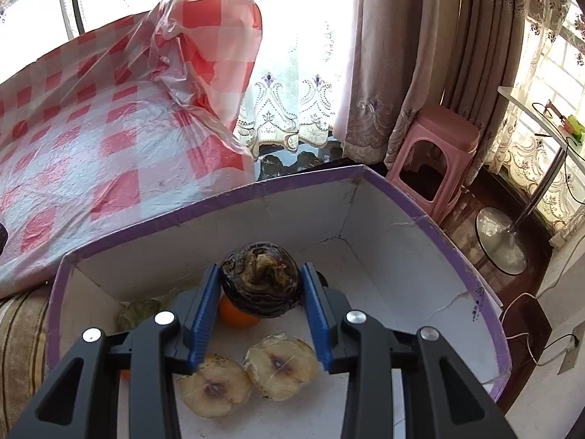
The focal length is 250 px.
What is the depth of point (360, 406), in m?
0.042
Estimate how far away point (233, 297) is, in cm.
11.0
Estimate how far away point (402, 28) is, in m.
0.592
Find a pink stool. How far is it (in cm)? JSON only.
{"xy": [436, 125], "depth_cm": 74.2}
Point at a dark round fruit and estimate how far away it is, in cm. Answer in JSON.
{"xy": [259, 274], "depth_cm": 10.7}
